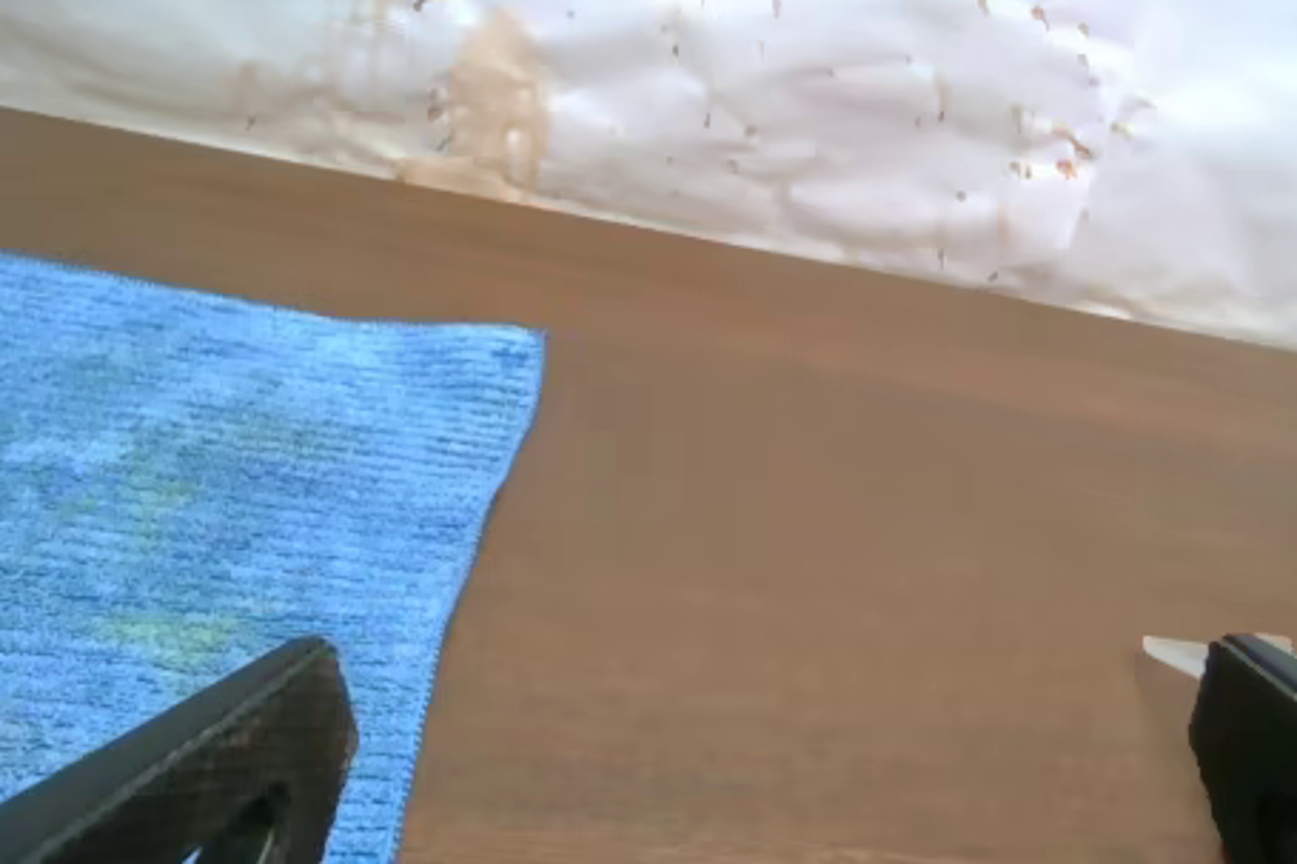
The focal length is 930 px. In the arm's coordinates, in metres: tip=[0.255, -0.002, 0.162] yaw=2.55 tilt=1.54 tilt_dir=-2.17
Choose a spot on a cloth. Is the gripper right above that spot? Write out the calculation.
Cloth: pixel (115, 494)
Going straight down, the gripper lands: below the image
Offset right in the image ≈ -0.200 m
Offset up in the image ≈ 0.174 m
Image right, in the arm's axes = (cos(yaw), sin(yaw)) = (cos(2.55), sin(2.55)) = (-0.830, 0.558)
Image up, in the arm's axes = (-sin(yaw), cos(yaw)) = (-0.558, -0.830)
Move = offset right · image right + offset up · image up = -0.200 · (-0.830, 0.558) + 0.174 · (-0.558, -0.830) = (0.069, -0.256) m
Goal = tip + move = (0.255, -0.002) + (0.069, -0.256) = (0.324, -0.258) m
Distance to move = √(0.069² + (-0.256)²) = 0.265 m
Lined up (within 0.02 m)? 0.265 ≥ 0.02, so no
